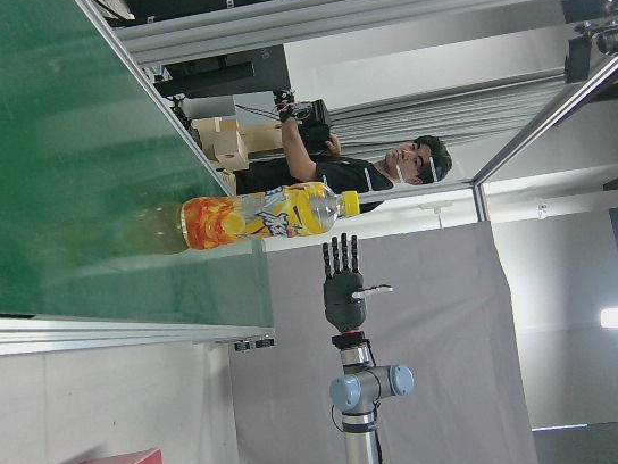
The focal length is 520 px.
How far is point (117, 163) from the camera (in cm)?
44.4
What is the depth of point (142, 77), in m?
0.545
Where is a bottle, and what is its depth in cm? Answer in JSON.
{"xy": [298, 209], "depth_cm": 64.9}
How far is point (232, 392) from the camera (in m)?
1.756
